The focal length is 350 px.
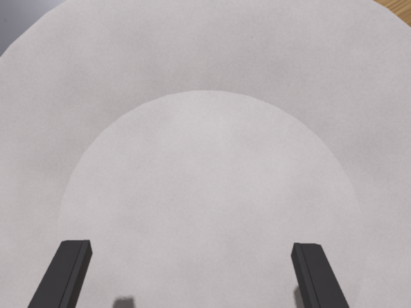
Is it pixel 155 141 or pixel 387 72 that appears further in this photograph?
pixel 155 141

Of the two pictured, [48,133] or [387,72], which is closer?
[387,72]

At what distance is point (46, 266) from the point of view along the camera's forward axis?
0.513ft

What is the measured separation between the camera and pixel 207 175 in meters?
0.149

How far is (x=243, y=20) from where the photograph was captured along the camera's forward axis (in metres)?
0.139

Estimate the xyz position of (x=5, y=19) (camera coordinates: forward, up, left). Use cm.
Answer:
(16.4, 6.2, 9.3)

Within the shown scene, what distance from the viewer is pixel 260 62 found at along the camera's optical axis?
0.142 metres

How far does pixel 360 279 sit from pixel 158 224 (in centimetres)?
8.6

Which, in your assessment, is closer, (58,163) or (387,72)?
(387,72)

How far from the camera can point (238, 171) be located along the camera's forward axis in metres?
0.148

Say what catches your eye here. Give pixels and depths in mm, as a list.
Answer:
- plate [208,150]: 149 mm

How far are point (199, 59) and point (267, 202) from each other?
0.066 m

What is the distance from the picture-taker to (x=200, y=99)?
149 millimetres

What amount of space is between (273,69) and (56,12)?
0.090m

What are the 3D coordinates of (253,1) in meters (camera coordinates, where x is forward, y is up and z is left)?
(0.136, 0.059, -0.019)

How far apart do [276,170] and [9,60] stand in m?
0.119

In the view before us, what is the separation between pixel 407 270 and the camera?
0.136 meters

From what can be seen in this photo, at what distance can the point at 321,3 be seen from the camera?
5.20 inches
